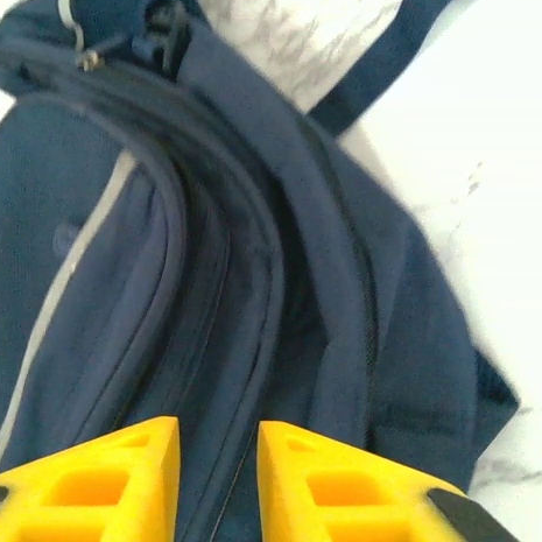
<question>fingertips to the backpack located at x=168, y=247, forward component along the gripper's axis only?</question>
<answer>Approx. 7.1 cm</answer>
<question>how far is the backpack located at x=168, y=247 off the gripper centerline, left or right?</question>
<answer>Left: 1.7 cm</answer>
